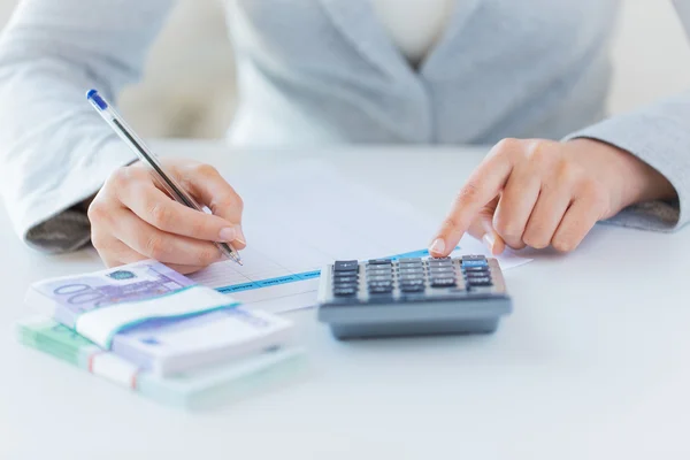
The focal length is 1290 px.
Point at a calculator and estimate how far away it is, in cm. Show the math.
Pixel: (412, 297)
Edges: (320, 299), (506, 292)
Size in pixels = √((506 − 320)² + (299 − 292)²) = 186 px
Actual size ≈ 10.3 cm
Depth = focal length × actual size ÷ size in pixels = 1290 × 10.3 ÷ 186 = 71.4 cm
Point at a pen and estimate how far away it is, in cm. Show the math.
Pixel: (151, 163)
Edges: (89, 92), (240, 265)
Size in pixels = √((240 − 89)² + (265 − 92)²) = 230 px
Actual size ≈ 14.0 cm
Depth = focal length × actual size ÷ size in pixels = 1290 × 14.0 ÷ 230 = 78.5 cm
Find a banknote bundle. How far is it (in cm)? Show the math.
Pixel: (159, 335)
Edges: (28, 305), (301, 365)
Size in pixels = √((301 − 28)² + (365 − 305)²) = 280 px
Actual size ≈ 15.0 cm
Depth = focal length × actual size ÷ size in pixels = 1290 × 15.0 ÷ 280 = 69.1 cm
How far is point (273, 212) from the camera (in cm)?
94.9
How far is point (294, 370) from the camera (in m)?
0.693
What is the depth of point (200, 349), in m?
0.662
